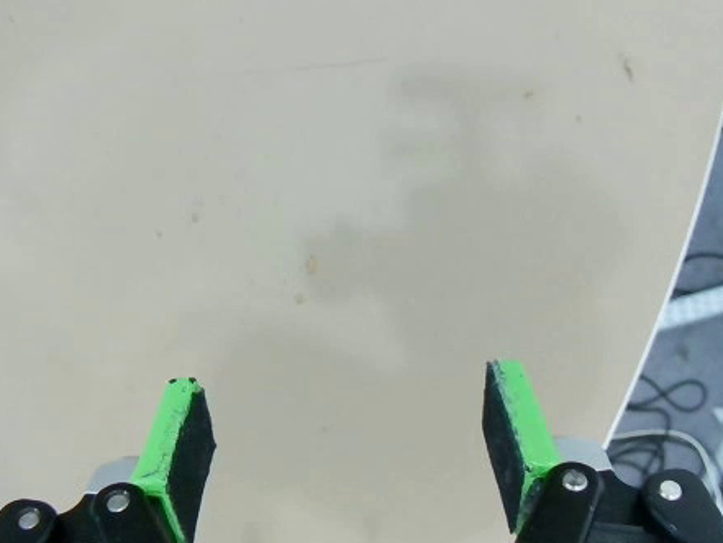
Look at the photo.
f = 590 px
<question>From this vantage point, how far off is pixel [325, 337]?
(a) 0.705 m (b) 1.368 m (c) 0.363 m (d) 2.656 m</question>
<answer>c</answer>
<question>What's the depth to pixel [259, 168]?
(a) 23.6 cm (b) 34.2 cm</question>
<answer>b</answer>
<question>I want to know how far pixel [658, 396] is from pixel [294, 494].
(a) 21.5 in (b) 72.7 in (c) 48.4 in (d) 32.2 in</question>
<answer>c</answer>
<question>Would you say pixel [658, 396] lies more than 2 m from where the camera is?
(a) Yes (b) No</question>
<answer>b</answer>
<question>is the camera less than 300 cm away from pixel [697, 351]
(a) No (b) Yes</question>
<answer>b</answer>
